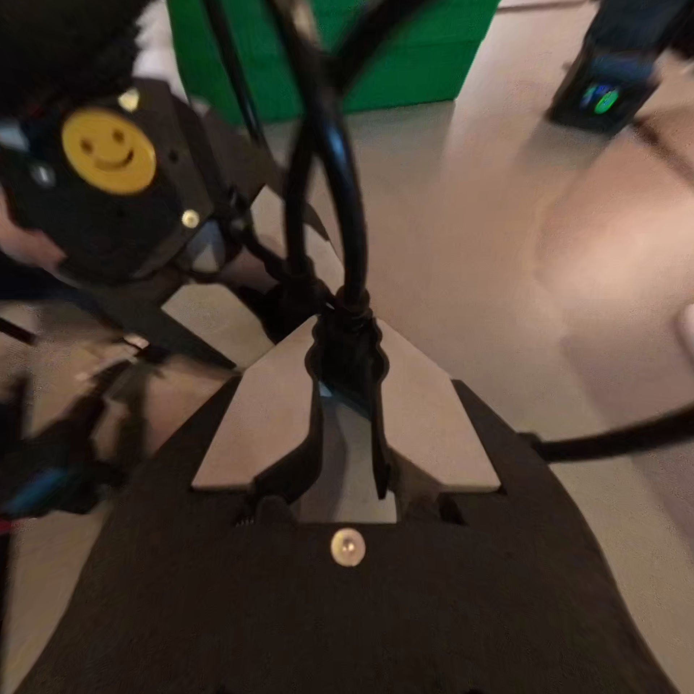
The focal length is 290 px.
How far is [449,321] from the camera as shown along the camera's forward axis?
213 mm

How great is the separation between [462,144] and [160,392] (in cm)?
35.2

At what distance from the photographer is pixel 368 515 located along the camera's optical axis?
0.160 metres

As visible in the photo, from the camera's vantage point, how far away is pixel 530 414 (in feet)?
0.620

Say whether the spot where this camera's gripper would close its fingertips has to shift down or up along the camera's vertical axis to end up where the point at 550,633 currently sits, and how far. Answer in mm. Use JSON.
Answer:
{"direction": "down", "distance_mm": 54}

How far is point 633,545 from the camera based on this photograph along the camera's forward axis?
164 mm

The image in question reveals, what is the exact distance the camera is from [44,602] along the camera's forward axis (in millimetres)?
135

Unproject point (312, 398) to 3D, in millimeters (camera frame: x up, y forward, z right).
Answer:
(-15, 87, -10)

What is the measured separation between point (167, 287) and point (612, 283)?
0.312m

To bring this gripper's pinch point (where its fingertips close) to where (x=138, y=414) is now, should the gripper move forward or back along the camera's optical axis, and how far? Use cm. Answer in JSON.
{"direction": "forward", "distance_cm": 2.0}

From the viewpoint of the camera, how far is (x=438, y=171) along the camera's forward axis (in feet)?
0.918

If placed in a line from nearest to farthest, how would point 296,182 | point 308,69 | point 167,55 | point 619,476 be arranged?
point 308,69 < point 296,182 < point 619,476 < point 167,55

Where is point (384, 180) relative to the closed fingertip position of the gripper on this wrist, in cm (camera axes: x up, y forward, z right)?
(14.2, 11.8, 3.5)

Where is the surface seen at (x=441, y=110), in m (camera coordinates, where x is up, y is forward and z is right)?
(0.263, 0.323, 0.105)

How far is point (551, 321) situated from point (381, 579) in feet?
0.765

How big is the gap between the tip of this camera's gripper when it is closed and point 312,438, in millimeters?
88

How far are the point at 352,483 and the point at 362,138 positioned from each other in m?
0.318

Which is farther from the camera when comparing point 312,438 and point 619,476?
point 619,476

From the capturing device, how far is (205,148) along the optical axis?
0.119 meters

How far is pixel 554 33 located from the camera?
41.0cm

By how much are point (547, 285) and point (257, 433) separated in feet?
0.822

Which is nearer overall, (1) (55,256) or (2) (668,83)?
(1) (55,256)

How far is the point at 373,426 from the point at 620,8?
1.543 ft

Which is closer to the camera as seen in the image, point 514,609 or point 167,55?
point 514,609

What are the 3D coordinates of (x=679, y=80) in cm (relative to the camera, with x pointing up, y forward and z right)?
(33.8, 37.0, 42.2)

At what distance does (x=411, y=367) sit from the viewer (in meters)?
0.100

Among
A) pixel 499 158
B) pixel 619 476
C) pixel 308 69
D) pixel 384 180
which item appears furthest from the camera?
pixel 499 158
